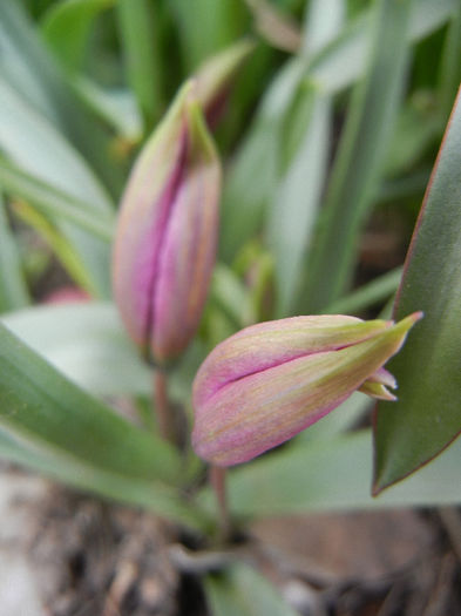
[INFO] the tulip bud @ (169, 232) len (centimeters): 4
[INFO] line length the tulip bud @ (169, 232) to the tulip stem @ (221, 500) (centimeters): 4
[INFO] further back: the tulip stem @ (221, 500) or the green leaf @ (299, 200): green leaf
